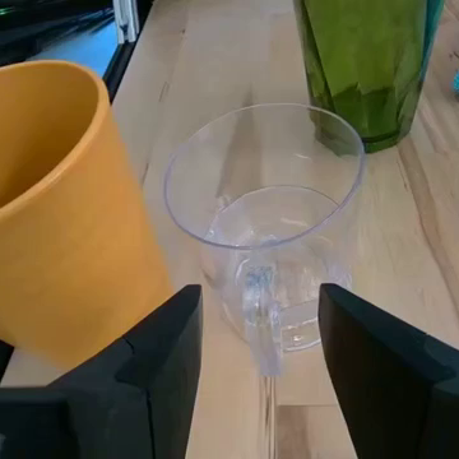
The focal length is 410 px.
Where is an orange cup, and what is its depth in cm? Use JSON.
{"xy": [3, 218], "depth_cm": 9.6}
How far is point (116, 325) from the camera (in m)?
0.15
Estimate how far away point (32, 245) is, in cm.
10.7
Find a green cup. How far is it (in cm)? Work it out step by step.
Position in the image: (365, 64)
Endpoints: (306, 76), (422, 76)
Size in the image = 422 - 306 = 116 px
True size ≈ 6.4 cm
Depth = focal length * true size / size in the image = 410 * 6.4 / 116 = 22.6 cm
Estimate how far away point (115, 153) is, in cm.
12.5
